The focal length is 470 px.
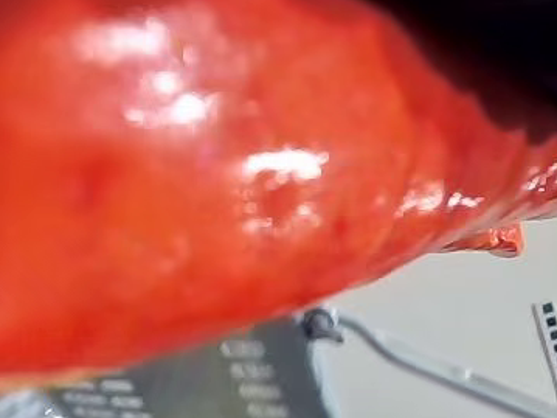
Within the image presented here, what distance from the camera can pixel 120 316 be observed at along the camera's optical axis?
0.072 meters

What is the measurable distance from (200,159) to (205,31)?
0.019 m

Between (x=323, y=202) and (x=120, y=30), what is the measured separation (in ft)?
0.136

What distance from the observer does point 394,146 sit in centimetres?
8.7

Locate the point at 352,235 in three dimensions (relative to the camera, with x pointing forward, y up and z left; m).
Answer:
(0.088, -0.005, -0.014)

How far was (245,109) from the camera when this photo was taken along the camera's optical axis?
7.5 centimetres

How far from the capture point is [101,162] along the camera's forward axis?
6.7 centimetres

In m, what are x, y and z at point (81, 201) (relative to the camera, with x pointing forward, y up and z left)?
(0.067, 0.001, 0.027)

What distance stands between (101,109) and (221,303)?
3.5 centimetres

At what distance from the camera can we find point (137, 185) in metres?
0.069

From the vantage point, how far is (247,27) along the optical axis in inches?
2.92

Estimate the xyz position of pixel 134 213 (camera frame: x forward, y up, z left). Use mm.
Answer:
(69, -1, 21)

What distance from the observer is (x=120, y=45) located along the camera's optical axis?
0.067 meters

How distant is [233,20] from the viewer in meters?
0.073

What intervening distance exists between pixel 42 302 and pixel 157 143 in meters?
0.027

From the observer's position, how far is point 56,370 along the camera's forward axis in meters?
0.075
